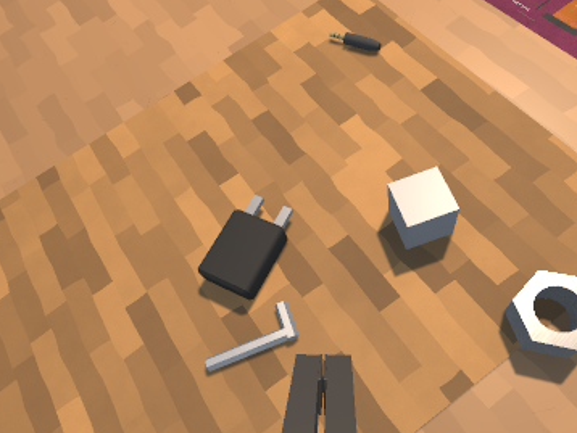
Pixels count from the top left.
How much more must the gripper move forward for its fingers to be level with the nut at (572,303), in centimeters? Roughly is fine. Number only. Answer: 8
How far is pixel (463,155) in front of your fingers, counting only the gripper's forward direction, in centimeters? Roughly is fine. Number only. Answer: 15
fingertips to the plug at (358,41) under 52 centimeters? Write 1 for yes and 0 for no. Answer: 1
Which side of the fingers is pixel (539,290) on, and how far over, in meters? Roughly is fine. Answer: right 0.11
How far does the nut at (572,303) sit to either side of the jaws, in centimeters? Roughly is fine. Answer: right 13
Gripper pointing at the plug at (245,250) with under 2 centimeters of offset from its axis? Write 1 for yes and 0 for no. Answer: 0
